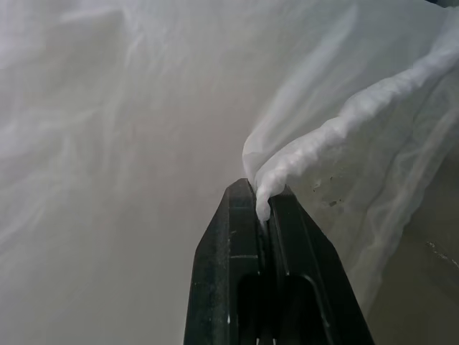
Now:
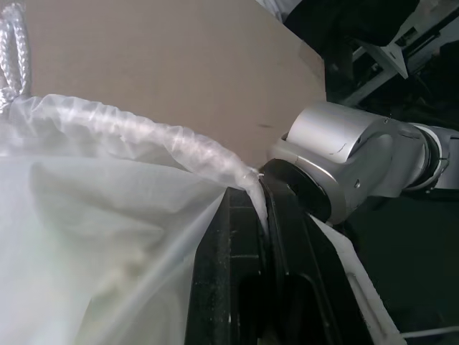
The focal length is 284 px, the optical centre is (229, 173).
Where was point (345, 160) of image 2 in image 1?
out of view
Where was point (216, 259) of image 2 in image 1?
on the gripper
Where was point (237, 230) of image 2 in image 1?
on the gripper
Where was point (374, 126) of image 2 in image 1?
out of view
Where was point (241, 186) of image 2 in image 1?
moved
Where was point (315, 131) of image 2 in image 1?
out of view
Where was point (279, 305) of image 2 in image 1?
on the gripper
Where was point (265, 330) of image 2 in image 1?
on the gripper
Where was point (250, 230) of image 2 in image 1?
on the gripper
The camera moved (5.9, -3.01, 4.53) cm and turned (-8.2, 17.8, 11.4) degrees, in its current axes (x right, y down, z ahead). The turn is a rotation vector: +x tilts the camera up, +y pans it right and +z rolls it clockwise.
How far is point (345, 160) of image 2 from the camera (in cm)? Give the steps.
Same point in image 1: out of view, so can't triangulate
Depth ≈ 15.2 cm
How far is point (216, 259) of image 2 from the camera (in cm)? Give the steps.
Same point in image 1: it moves with the camera, so can't triangulate
Depth ≈ 6.2 cm
